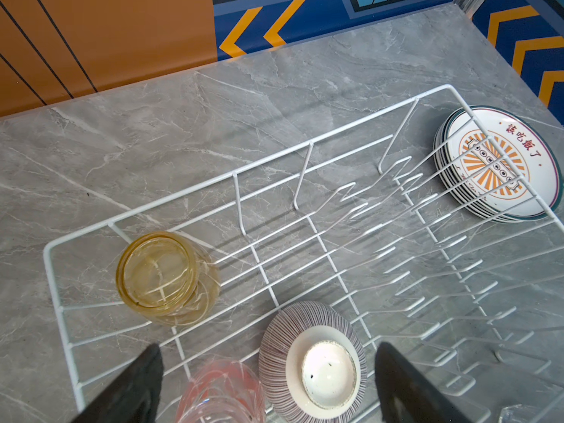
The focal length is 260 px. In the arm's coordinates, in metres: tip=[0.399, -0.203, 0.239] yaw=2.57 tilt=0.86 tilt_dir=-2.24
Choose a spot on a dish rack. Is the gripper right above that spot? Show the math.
Dish rack: pixel (372, 244)
Going straight down, the gripper lands at: (246, 337)
Error right in the picture: about 0.169 m
Error up in the picture: about 0.107 m
Picture right, in the arm's axes = (cos(yaw), sin(yaw)) = (cos(2.57), sin(2.57)) = (-0.841, 0.541)
Picture up, in the arm's axes = (-sin(yaw), cos(yaw)) = (-0.541, -0.841)
Move = error right * picture right + error up * picture up = 0.169 * (-0.841, 0.541) + 0.107 * (-0.541, -0.841) = (-0.200, 0.001) m
Goal = tip + move = (0.399, -0.203) + (-0.200, 0.001) = (0.199, -0.202) m
Length of the move = sqrt((-0.200)^2 + 0.001^2) = 0.200 m
Lined up (within 0.02 m)? 0.200 >= 0.02, so no
